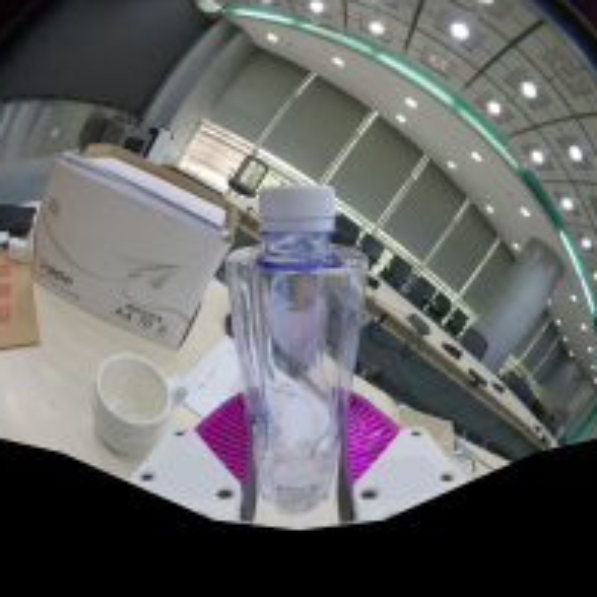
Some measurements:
how about the surface at (327, 80), is it farther than 9 m from the camera No
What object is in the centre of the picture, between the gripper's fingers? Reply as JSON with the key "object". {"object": "clear plastic bottle with a white cap"}
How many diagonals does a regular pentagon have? A regular pentagon has five diagonals.
I need the actual distance from the point at pixel (126, 248) to the white cup at pixel (132, 406), not the on-screen one. (in metres) Roughly is fine. 0.2 m
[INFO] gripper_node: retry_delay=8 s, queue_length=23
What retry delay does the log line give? 8 s
From the camera, how far is the point at pixel (126, 248)? (in metres) Roughly is fine. 0.3 m
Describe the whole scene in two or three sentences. A gripper with purple ribbed fingers is around a clear, capped bottle at a pale table, with a white mug and a printed cardboard box nearby. Behind it, the wide-angle view shows long tables with rows of dark chairs, grey panels along the wall and a ceiling dotted with bright round lights.
9 m — is the surface at (187, 138) closer than that to the camera? Yes
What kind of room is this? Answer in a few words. A large meeting or conference room
